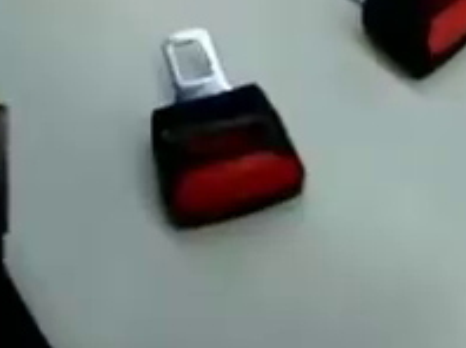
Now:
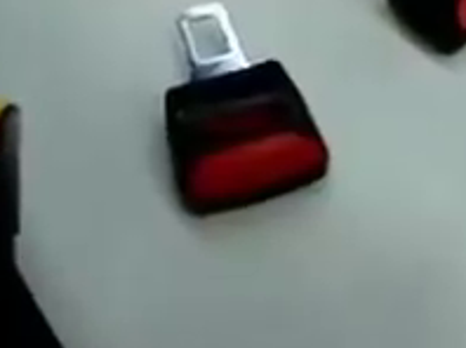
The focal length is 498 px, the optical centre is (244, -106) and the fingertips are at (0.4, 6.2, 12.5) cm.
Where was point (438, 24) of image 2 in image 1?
[410, 51]
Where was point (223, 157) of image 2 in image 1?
[206, 173]
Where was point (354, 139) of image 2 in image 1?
[329, 161]
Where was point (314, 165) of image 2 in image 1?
[291, 183]
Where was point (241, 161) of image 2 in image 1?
[223, 178]
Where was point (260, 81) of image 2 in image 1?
[241, 103]
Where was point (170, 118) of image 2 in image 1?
[156, 138]
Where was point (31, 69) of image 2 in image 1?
[21, 88]
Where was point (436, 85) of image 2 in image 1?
[408, 109]
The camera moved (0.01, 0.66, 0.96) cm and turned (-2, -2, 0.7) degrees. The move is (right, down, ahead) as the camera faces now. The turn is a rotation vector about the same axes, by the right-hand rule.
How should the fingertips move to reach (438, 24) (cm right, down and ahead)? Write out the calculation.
Same point in image 1: (410, 51)
Lens distortion: too large to triangulate
Depth ~ 19.0 cm
Right of the camera ~ 8.1 cm
Down from the camera ~ 5.4 cm
From the fingertips = (right, down, depth) - fingertips = (8.1, 5.4, 19.0) - (0.4, 6.2, 12.5) = (7.7, -0.8, 6.5) cm
Would closing now pinch that exact spot? no
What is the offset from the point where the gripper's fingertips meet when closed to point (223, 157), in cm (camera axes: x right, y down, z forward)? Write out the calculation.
Same point in image 1: (206, 173)
Lens distortion: too large to triangulate
Depth ~ 14.4 cm
Right of the camera ~ -0.7 cm
Down from the camera ~ 8.5 cm
From the fingertips = (right, down, depth) - fingertips = (-0.7, 8.5, 14.4) - (0.4, 6.2, 12.5) = (-1.1, 2.3, 1.9) cm
Would closing now pinch that exact spot? no
